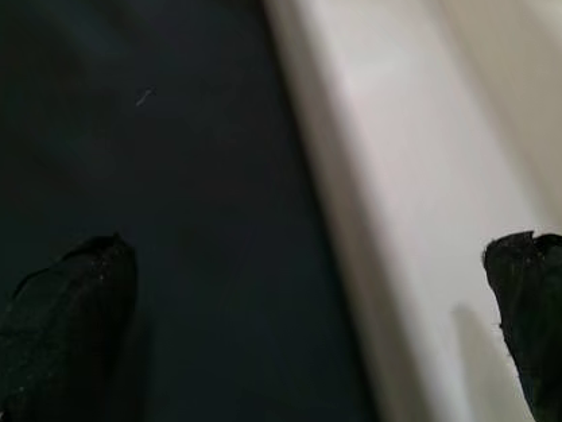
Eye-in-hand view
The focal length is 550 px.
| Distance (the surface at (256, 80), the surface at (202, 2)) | 37mm |
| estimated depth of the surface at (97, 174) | 135mm |
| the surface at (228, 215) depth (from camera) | 142mm |
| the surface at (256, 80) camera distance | 171mm |
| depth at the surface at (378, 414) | 119mm |
